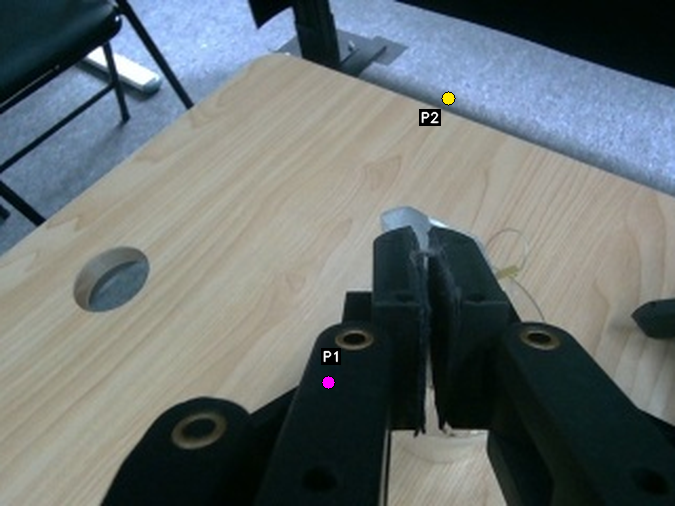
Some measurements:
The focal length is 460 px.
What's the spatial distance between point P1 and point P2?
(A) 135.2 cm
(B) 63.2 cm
(A)
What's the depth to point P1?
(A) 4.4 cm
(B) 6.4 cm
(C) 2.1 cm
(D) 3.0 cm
(B)
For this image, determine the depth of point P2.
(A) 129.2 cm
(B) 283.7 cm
(A)
